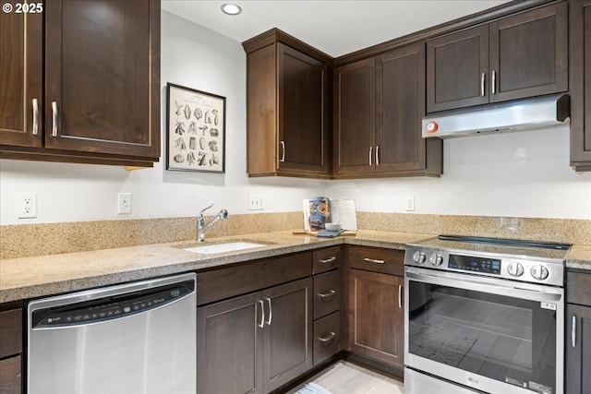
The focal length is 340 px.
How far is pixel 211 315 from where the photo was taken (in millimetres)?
1683

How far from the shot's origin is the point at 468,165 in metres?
2.55

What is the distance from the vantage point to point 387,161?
2.64 metres

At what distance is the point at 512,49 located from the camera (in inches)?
82.5

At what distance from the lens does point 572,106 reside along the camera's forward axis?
191 cm

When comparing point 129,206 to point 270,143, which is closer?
point 129,206

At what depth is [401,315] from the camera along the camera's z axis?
2215mm

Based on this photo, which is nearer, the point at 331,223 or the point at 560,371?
the point at 560,371

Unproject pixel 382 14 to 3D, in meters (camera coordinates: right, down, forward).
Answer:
(0.56, -1.18, 2.22)

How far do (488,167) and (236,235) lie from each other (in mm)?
1883

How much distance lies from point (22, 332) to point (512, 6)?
2897 mm

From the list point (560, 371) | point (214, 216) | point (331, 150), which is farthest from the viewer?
point (331, 150)

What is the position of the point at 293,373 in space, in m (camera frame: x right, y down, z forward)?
(-0.01, 1.09, 2.12)

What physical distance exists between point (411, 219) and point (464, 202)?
421 mm

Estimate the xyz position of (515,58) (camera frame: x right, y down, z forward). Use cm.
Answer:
(133, -84, 208)

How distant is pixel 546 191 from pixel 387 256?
1106 mm

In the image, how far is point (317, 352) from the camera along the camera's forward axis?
230 centimetres

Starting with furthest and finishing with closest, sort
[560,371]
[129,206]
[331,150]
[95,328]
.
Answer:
1. [331,150]
2. [129,206]
3. [560,371]
4. [95,328]

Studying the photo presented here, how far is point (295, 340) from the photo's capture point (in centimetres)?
213

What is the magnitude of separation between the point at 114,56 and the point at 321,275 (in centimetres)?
173

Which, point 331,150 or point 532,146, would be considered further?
point 331,150

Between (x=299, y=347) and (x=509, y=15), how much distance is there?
2427mm

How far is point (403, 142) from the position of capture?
2553 millimetres
